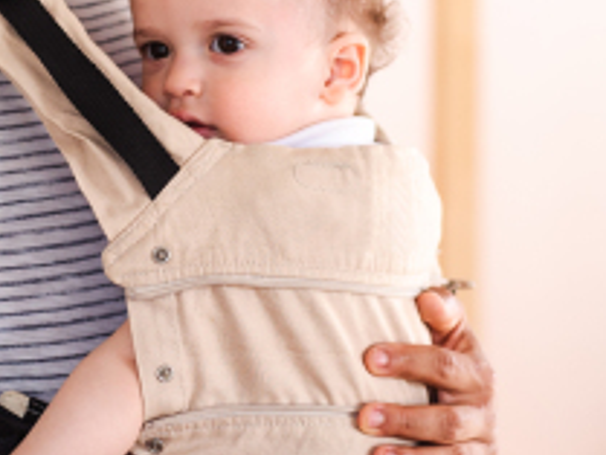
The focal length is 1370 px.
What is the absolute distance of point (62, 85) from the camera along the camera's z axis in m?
0.90

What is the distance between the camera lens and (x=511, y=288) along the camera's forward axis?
387cm

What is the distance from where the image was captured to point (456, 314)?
104 cm

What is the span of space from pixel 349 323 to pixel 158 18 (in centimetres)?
30

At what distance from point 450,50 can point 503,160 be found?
4.54ft

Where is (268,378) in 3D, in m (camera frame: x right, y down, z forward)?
(-0.02, 0.10, 0.92)

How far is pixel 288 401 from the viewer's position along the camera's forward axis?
3.03ft

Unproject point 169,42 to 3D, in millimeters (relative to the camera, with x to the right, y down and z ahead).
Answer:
(-105, -146, 1068)

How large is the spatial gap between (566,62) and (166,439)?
3071mm

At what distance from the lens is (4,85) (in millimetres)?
999

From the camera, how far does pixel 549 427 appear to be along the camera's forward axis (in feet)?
12.7

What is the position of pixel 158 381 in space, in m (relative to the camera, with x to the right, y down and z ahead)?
(-0.10, 0.10, 0.91)

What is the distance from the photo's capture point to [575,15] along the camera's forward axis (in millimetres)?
3807

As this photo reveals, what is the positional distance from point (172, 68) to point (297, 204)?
182 mm

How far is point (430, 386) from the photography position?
991 mm

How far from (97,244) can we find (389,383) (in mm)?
240

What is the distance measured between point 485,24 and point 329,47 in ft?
9.16

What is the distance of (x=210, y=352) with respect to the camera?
3.02 feet
